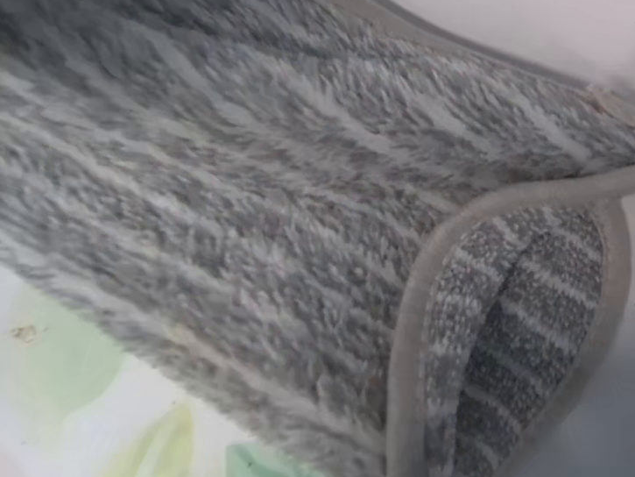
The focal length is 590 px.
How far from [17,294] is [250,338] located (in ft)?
0.186

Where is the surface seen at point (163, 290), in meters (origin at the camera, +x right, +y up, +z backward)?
(-0.035, -0.011, -0.163)

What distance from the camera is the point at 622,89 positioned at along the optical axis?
15.3cm

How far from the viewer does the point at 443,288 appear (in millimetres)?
148

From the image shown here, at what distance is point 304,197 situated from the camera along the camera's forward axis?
0.157 m

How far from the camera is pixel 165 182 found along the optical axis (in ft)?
0.533

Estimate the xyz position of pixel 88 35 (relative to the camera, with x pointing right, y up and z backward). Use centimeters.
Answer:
(-5.5, 4.9, -16.8)

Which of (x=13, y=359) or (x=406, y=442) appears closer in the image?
(x=406, y=442)

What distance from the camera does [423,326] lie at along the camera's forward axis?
0.149 metres

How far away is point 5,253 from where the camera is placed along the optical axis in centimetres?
17.2

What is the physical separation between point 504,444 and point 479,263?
0.044m

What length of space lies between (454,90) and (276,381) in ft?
0.273

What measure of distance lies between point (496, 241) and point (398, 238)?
2.5 cm

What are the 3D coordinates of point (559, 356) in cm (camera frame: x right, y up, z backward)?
(6.4, -3.0, -14.9)

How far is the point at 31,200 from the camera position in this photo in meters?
0.169

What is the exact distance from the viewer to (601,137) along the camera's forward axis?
0.147 metres

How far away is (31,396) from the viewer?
17.0 cm

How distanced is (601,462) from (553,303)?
0.133 feet

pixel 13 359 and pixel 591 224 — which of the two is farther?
pixel 13 359

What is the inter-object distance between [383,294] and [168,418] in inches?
2.30
